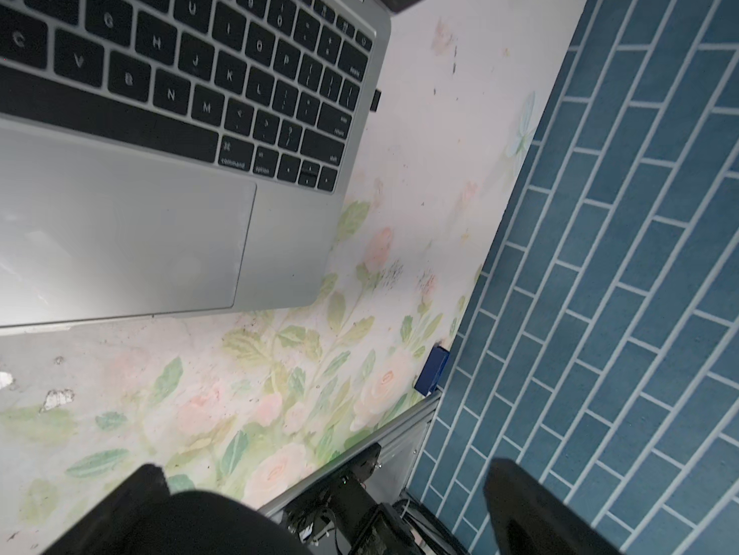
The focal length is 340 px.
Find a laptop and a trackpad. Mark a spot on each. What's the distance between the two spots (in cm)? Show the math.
Laptop: pixel (111, 111), depth ≈ 15.5 cm
Trackpad: pixel (91, 231), depth ≈ 17.0 cm
Offset across the image ≈ 5.3 cm
Depth offset = 17.0 - 15.5 = 1.5 cm
Total distance = √(offset across the image² + depth offset²) = √(5.3² + 1.5²) = 5.5 cm
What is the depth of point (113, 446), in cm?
23.7
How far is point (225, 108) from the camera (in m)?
0.19
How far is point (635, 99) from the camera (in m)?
0.45
